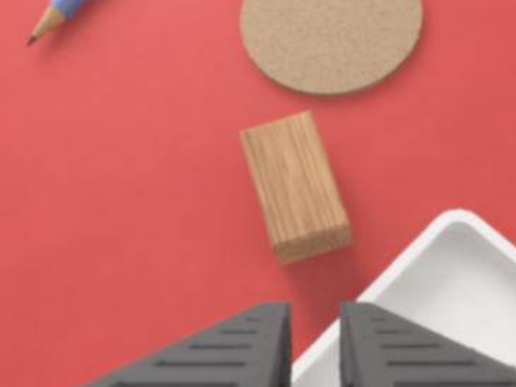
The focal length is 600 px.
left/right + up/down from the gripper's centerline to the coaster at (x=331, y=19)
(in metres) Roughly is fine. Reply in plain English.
For the TCP to aim directly at the coaster at (x=331, y=19), the required in-plane correction is 0.01 m to the right and 0.06 m up.
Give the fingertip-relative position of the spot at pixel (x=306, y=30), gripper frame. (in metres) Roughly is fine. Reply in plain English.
For the tool tip to get to the spot at pixel (x=306, y=30), move it 0.00 m to the left, 0.05 m up and 0.25 m forward.
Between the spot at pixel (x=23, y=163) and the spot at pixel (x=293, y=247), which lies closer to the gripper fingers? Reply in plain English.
Between the spot at pixel (x=23, y=163) and the spot at pixel (x=293, y=247), my fingertips are closest to the spot at pixel (x=293, y=247).
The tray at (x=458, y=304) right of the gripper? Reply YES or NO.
YES
